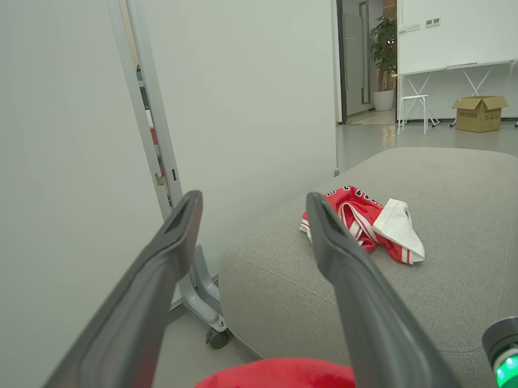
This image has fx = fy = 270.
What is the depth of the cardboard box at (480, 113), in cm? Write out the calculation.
Real span ≈ 36.8 cm
Opposite edges: (480, 96), (480, 132)
Span in the image = 132 - 96 = 36 px
Distance from the camera = focal length * real span / span in the image = 270 * 36.8 / 36 = 276.0 cm
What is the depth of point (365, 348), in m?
0.060
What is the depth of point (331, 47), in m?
1.283
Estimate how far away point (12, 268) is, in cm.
55.3
